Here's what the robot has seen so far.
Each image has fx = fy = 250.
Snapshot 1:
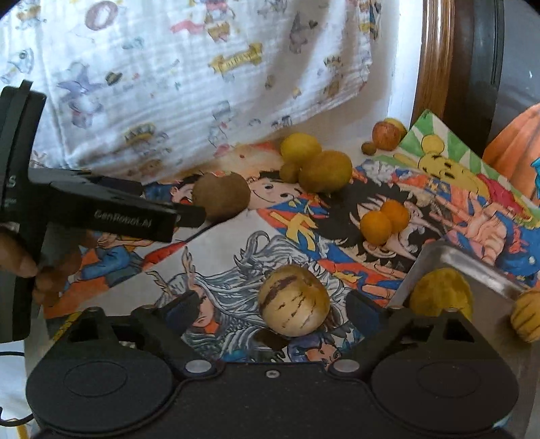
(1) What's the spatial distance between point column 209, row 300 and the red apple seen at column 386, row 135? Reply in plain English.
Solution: My estimate is 452 millimeters.
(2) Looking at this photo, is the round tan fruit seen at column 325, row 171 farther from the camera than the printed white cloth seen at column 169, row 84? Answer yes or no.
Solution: yes
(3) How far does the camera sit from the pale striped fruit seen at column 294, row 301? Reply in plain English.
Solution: 146 millimeters, roughly.
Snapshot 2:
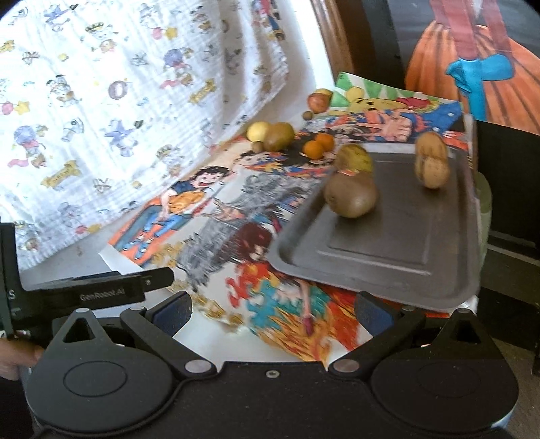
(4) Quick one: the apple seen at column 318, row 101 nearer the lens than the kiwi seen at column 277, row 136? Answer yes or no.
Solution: no
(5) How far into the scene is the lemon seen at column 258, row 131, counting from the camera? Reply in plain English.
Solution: Around 529 millimeters.
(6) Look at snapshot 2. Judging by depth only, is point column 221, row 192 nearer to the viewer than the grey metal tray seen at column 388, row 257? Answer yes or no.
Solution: no
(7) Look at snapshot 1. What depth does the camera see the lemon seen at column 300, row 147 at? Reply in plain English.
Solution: 350 millimeters.
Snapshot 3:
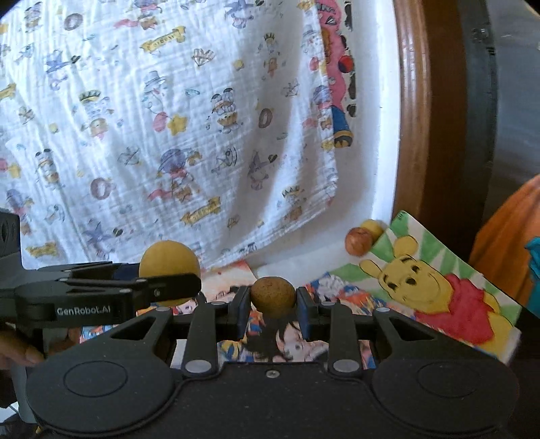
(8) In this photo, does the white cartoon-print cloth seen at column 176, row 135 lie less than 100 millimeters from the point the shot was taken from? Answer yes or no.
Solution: no
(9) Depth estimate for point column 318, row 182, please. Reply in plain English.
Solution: Depth: 488 millimeters.
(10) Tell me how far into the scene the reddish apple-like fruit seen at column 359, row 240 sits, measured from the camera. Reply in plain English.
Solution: Approximately 541 millimeters.
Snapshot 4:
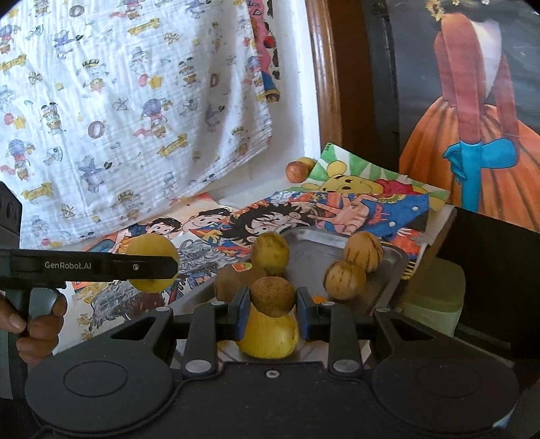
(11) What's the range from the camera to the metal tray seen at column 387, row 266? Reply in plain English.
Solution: I'd estimate 310 millimeters.
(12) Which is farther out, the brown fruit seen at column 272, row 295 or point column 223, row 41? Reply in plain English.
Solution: Point column 223, row 41 is the more distant one.
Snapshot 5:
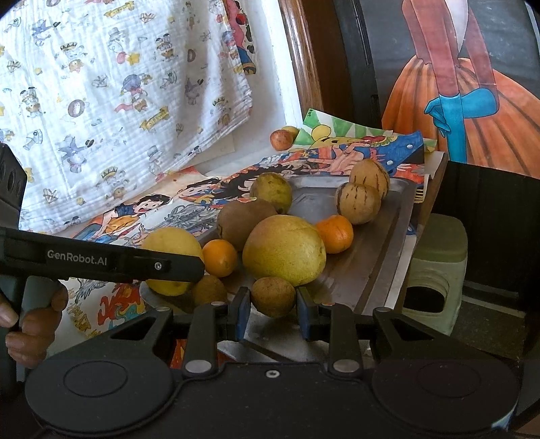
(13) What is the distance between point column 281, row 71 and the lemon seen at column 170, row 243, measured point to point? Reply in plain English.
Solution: 708 millimeters or so.
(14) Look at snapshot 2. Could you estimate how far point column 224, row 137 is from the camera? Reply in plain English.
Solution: It's 515 millimeters away.
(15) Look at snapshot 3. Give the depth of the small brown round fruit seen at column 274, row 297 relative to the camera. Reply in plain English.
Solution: 129 millimeters, roughly.
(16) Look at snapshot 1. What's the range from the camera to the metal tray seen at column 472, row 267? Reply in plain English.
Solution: Estimated at 206 millimeters.
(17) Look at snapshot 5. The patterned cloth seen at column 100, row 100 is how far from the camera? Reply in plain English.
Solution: Estimated at 344 millimeters.
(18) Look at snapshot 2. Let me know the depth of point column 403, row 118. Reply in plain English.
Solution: Point column 403, row 118 sits about 416 millimeters away.
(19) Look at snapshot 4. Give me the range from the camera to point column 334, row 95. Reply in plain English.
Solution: Maybe 623 millimeters.
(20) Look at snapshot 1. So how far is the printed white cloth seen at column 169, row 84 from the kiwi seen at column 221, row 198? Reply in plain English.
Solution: I'd say 141 millimeters.
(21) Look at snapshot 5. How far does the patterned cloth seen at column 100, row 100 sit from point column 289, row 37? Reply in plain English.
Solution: Around 547 millimeters.
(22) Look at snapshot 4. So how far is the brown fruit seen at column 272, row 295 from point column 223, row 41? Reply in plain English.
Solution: About 627 millimeters apart.
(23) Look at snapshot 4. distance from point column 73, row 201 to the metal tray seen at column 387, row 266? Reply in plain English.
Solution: Straight line: 554 millimeters.
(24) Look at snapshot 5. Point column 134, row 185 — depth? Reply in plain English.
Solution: Around 447 millimeters.
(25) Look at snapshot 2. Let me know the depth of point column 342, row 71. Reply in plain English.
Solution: Roughly 624 millimeters.
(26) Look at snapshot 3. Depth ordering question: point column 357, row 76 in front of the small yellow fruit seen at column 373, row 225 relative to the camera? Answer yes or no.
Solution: yes
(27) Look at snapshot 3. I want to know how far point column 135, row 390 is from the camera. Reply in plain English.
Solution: Roughly 41 millimeters from the viewpoint.
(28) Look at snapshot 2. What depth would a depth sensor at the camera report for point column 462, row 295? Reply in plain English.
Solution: That's 149 millimeters.
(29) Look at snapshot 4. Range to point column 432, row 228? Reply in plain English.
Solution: The camera is 394 millimeters from point column 432, row 228.
